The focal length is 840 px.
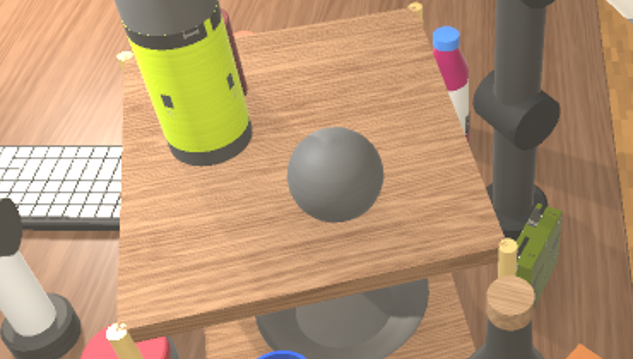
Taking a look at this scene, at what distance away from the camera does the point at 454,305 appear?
85.9 centimetres

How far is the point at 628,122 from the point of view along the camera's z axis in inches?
79.77

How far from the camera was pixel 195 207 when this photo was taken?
2.064ft

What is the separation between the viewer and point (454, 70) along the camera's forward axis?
0.95 m

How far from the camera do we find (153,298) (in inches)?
22.74

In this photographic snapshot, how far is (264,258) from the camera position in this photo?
0.59 metres

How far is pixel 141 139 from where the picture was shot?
0.69 meters

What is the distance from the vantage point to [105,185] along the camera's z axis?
1.05m

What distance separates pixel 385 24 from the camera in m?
0.75
